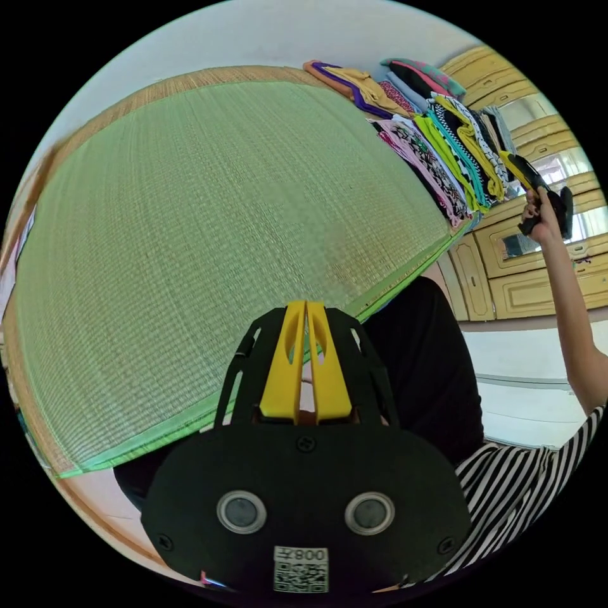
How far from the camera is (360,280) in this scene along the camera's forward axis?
35.2cm

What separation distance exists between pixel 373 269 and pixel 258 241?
0.242 m

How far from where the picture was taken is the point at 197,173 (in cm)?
26.4

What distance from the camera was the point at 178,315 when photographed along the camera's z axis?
24.0cm

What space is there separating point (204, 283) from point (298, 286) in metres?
0.158

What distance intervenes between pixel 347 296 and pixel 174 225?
0.350 m

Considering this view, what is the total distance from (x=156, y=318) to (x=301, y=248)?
27.8cm

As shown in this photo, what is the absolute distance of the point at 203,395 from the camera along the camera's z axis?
23.8 cm

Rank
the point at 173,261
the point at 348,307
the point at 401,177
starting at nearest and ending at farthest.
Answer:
the point at 173,261 < the point at 348,307 < the point at 401,177

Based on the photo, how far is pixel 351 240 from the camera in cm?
35.7

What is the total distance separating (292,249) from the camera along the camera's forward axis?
1.025 feet

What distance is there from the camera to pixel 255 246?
0.291m

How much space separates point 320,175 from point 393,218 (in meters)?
0.221

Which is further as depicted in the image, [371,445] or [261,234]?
[261,234]

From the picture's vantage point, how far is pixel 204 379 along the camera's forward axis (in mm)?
242

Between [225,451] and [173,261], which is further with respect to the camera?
[173,261]

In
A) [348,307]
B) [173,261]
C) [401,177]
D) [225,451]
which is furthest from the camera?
[401,177]

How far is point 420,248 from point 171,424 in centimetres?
70.2

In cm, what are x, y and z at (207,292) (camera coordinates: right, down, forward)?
(-15.8, -2.9, 25.9)

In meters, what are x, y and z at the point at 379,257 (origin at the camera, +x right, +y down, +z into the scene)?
(0.163, -0.120, 0.377)

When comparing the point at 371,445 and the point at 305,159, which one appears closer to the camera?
the point at 371,445

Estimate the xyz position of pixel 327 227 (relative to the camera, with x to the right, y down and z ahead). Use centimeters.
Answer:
(4.1, -17.0, 34.2)

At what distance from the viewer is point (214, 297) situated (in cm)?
26.2
